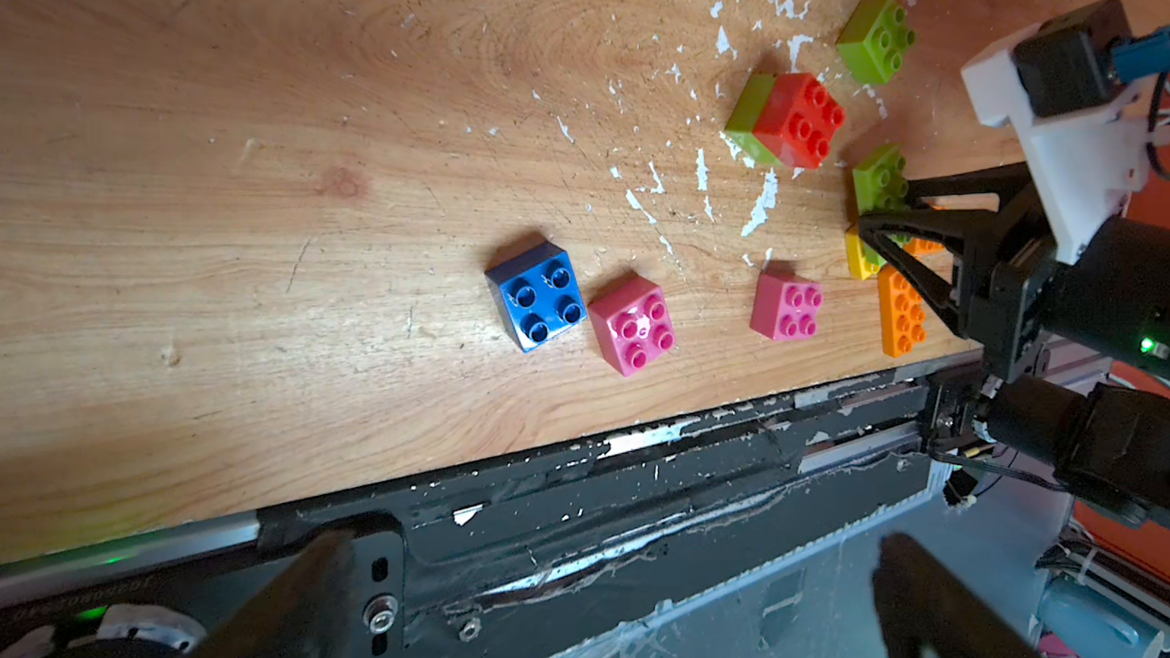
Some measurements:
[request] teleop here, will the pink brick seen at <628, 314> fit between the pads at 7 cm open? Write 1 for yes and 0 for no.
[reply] 1
